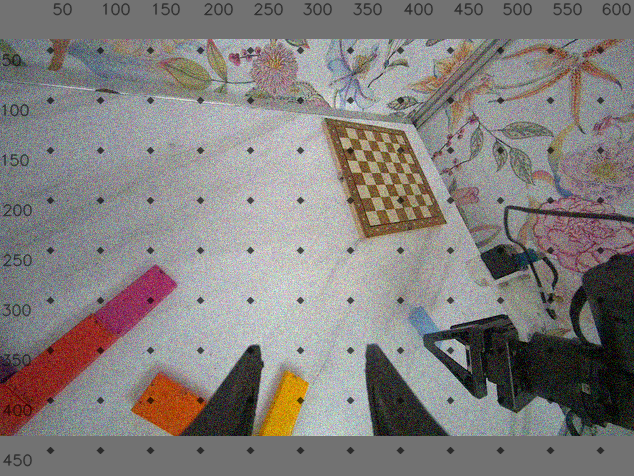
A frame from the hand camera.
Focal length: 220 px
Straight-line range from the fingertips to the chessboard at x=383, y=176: 41.5 centimetres.
